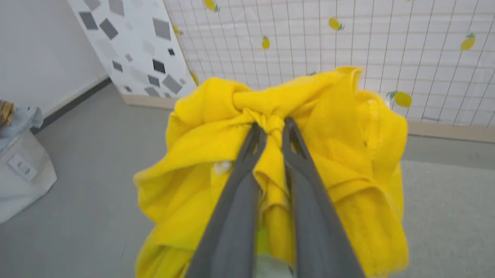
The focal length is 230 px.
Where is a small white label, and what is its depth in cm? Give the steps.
Pixel: (21, 166)
Opposite edges: (12, 157), (33, 178)
Size in pixels = √((33 − 12)² + (178 − 157)²) = 30 px
True size ≈ 10.5 cm
Distance = focal length × true size / size in pixels = 230 × 10.5 / 30 = 80.5 cm
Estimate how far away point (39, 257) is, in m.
0.680
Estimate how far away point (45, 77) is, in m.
1.255
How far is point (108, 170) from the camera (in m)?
0.940
